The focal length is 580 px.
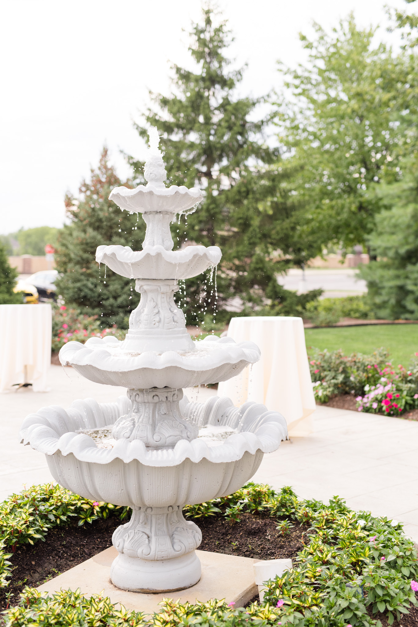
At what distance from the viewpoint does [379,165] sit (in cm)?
2130

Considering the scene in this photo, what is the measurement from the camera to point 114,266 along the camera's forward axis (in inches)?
123

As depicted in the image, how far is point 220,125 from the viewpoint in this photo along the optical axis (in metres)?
15.7

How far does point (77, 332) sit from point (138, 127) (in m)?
7.07

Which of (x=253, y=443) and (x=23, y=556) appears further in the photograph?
(x=23, y=556)

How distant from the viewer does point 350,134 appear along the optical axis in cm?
2073

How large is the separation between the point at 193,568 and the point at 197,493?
59 centimetres

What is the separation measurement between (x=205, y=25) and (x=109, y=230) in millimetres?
6208

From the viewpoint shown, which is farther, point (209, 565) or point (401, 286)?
point (401, 286)

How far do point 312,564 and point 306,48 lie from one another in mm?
22035

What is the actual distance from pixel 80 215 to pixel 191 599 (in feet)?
43.3

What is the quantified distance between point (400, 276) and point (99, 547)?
15.1 m

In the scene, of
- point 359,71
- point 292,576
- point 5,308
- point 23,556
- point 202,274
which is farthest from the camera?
point 359,71

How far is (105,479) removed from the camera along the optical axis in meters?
2.83

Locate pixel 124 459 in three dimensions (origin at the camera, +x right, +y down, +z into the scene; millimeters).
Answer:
(-390, 675, 2688)

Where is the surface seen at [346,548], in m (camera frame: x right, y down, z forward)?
(0.73, 1.24, 3.06)

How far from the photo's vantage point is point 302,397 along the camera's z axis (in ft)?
20.2

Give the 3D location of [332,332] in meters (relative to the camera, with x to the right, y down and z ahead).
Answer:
(3.22, 0.51, 15.14)

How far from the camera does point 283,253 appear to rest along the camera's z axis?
648 inches

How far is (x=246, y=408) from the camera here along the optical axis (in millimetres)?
3559

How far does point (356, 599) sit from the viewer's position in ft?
8.45

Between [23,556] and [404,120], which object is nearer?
[23,556]

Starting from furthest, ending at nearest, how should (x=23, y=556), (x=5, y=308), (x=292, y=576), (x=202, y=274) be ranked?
(x=202, y=274) → (x=5, y=308) → (x=23, y=556) → (x=292, y=576)
